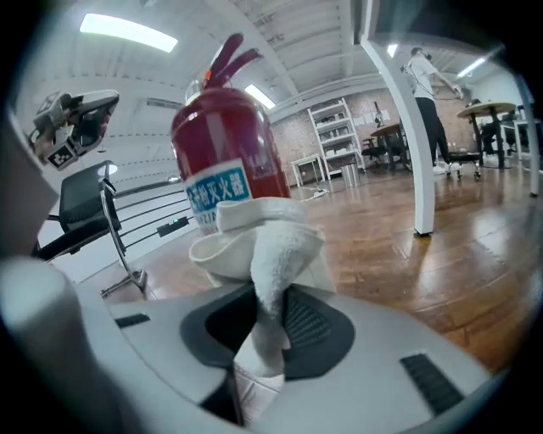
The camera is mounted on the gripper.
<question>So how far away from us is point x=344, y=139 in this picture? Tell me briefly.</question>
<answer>I'd estimate 9.8 feet.</answer>
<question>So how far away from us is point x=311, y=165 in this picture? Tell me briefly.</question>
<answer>I'd estimate 12.8 feet.</answer>
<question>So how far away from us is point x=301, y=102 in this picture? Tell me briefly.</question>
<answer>I'd estimate 10.7 feet.</answer>
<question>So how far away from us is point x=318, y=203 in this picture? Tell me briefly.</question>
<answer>I'd estimate 3.9 feet.</answer>
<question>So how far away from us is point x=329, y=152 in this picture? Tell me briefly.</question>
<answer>I'd estimate 10.1 feet.</answer>
